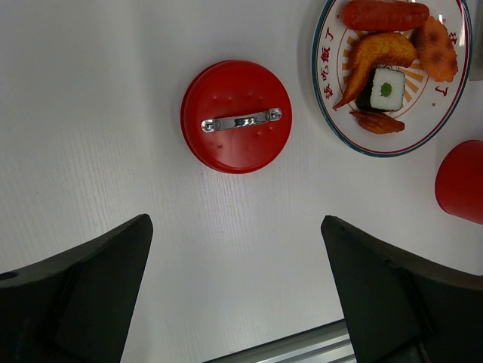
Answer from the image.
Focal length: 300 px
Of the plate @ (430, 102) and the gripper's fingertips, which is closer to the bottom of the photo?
the gripper's fingertips
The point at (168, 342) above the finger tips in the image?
no
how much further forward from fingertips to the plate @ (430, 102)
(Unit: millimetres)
215 mm
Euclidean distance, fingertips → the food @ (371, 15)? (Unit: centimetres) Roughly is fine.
25 cm
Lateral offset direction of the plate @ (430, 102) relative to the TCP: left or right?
right
